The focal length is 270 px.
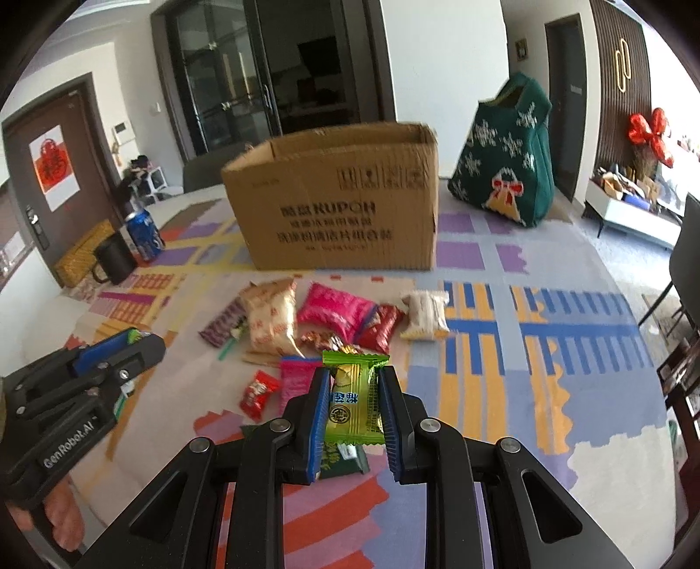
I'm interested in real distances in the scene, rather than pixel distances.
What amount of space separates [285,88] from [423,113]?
288.9 cm

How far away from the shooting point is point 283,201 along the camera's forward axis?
0.27 m

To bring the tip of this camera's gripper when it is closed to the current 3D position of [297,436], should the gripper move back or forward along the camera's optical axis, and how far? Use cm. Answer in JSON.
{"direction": "back", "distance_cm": 6.1}

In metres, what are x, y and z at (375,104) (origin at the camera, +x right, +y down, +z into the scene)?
(0.124, -1.149, 1.264)

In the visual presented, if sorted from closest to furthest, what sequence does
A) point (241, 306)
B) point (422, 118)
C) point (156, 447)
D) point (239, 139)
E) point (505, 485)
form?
point (505, 485), point (156, 447), point (241, 306), point (422, 118), point (239, 139)

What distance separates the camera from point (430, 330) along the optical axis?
22.2 centimetres

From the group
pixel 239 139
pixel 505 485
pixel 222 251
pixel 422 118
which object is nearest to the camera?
pixel 505 485

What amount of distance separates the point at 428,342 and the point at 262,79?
68.82 inches

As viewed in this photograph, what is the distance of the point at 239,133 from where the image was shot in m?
1.46

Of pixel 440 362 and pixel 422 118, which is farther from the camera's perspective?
pixel 422 118

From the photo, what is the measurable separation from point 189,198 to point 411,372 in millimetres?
932

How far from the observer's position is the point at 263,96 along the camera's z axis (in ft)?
4.00

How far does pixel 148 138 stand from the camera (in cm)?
138.0

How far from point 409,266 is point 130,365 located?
0.929 feet

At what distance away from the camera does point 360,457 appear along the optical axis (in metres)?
0.16

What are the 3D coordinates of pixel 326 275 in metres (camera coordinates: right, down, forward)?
(-0.034, -0.032, 0.327)

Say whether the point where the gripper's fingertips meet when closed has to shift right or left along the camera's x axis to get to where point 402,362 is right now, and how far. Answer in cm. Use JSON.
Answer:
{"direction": "right", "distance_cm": 4.1}

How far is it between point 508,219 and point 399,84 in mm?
1120

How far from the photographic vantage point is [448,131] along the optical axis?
112.1 centimetres

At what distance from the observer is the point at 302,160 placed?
0.23 meters

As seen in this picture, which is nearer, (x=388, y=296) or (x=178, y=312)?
(x=388, y=296)

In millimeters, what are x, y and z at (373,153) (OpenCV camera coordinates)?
(17, -132, 215)

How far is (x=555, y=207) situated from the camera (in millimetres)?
398

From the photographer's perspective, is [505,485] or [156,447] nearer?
[505,485]

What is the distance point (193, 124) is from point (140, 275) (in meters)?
1.73

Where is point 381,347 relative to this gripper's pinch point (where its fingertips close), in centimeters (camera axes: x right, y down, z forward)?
(2.2, 0.3, 9.8)

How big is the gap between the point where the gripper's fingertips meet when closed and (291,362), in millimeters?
117
